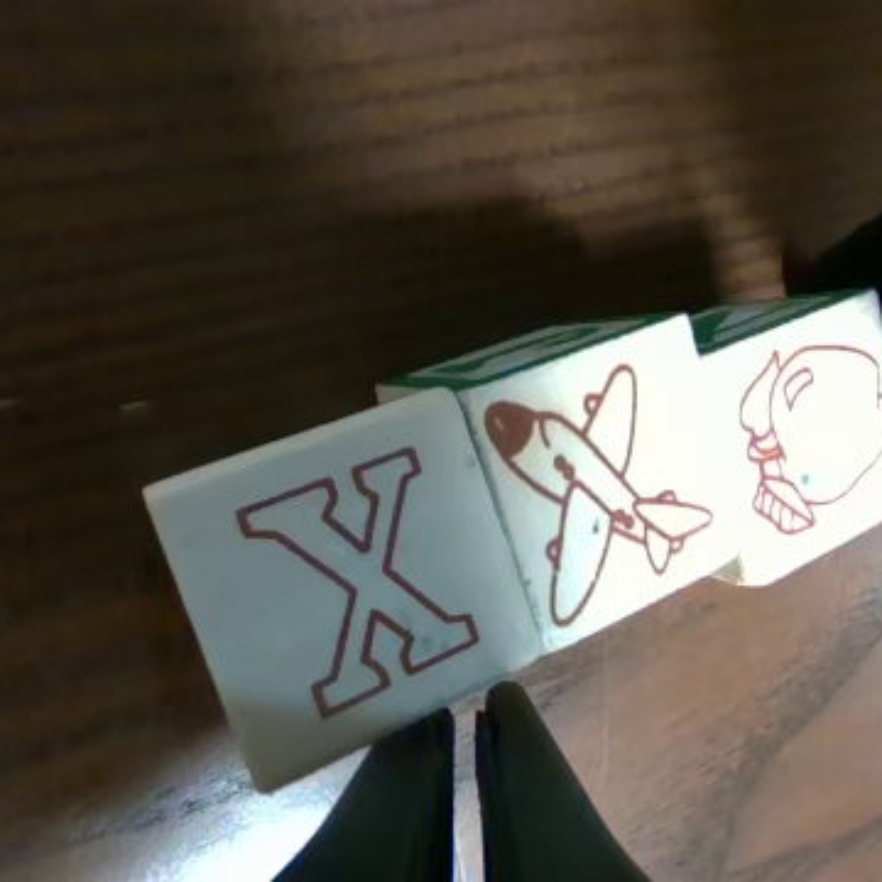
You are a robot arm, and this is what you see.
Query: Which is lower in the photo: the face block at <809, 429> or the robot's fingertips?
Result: the robot's fingertips
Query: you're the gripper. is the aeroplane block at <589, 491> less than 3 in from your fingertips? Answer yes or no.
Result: yes
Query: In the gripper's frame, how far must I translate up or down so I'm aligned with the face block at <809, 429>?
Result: up: 1.2 in
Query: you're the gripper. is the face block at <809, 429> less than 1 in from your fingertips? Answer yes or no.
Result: no
